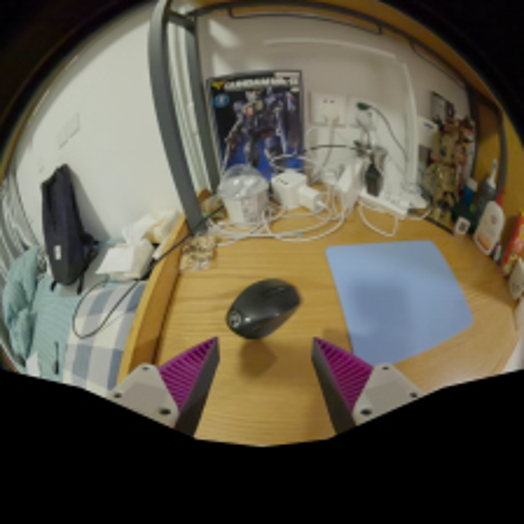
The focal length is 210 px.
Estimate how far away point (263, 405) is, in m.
0.187
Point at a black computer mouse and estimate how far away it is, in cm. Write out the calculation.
Location: (263, 307)
Opposite edges: (245, 290), (279, 325)
Apparent size = √((279 − 245)² + (325 − 290)²) = 49 px
True size ≈ 6.1 cm
Depth = focal length × true size ÷ apparent size = 210 × 6.1 ÷ 49 = 26.1 cm
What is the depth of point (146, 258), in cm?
48.4
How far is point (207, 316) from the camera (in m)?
0.276
